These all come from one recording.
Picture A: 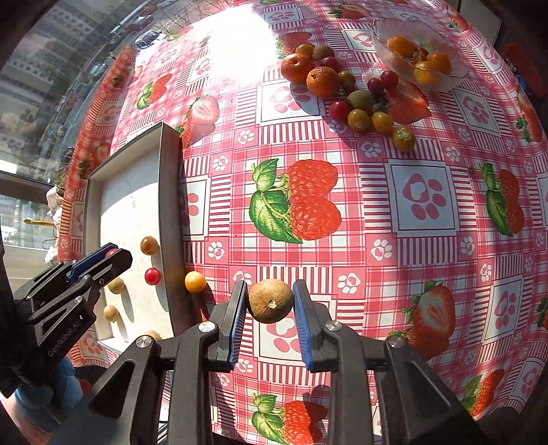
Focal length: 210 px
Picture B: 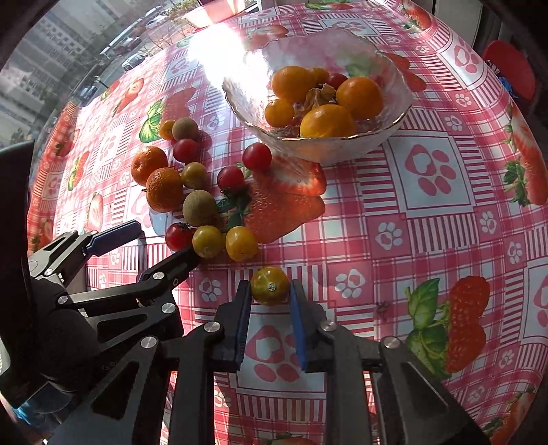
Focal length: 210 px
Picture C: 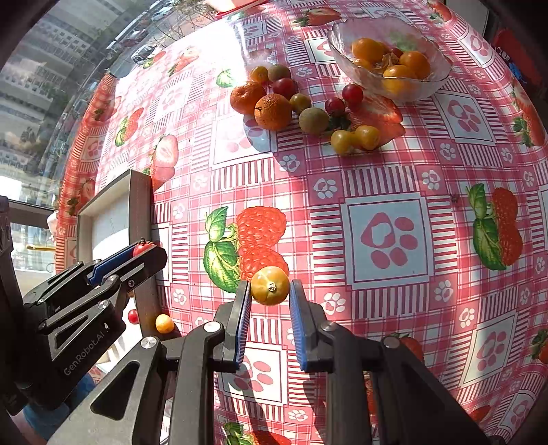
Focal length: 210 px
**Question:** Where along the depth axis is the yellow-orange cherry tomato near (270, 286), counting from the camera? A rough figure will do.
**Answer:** 111 mm

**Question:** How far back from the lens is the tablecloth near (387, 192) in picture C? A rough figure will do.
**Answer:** 147 mm

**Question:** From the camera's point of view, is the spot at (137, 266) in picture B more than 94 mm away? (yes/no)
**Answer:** Yes

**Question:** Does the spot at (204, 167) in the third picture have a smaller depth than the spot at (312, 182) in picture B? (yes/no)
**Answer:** No

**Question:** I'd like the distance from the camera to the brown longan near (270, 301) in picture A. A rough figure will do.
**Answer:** 102 mm

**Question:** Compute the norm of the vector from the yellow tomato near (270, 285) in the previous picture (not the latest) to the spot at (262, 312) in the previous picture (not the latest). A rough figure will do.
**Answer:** 31 mm

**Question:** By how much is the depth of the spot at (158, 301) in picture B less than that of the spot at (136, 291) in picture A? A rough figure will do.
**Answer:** 141 mm

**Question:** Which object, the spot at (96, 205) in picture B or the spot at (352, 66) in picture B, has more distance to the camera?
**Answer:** The spot at (96, 205) in picture B

